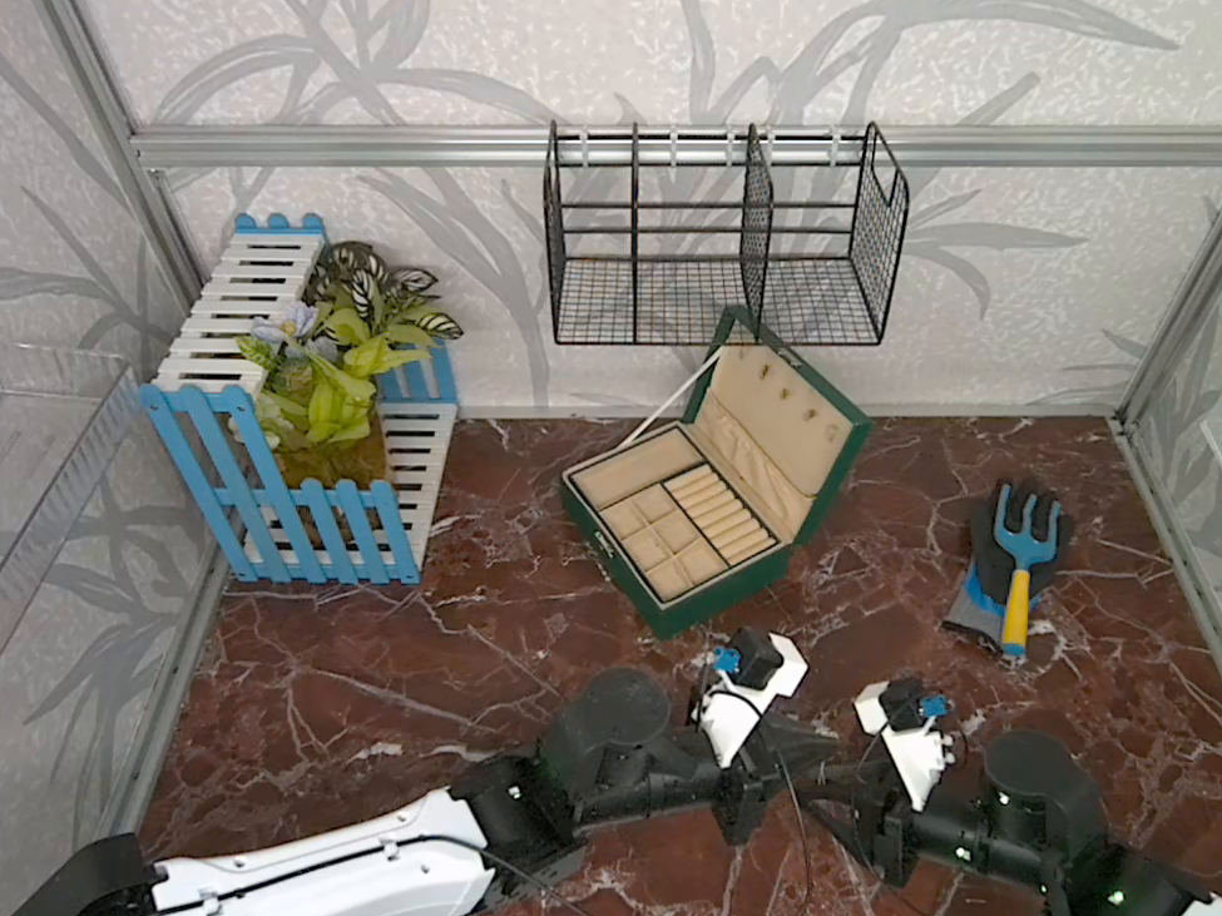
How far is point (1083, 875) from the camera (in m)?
0.64
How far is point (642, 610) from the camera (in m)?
1.02
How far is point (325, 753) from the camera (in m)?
0.93
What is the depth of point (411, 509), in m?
1.11
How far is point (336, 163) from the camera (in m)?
1.01
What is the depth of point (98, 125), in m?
0.91
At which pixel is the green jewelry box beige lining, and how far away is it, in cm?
(687, 516), 105.2 cm
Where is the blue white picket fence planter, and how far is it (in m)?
(204, 402), 0.864 m
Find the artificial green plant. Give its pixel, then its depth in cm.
(317, 364), 89.9 cm
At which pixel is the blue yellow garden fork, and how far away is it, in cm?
(1025, 545), 107.4 cm
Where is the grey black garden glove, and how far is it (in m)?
(976, 615), 1.030 m
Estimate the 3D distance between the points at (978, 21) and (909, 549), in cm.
56.0
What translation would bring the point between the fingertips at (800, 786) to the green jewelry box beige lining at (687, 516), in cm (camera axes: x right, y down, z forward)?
-8.4, -21.7, 28.3
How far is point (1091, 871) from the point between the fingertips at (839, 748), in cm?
18.7
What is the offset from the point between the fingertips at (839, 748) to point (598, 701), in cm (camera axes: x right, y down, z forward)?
-17.2, -6.2, -11.8
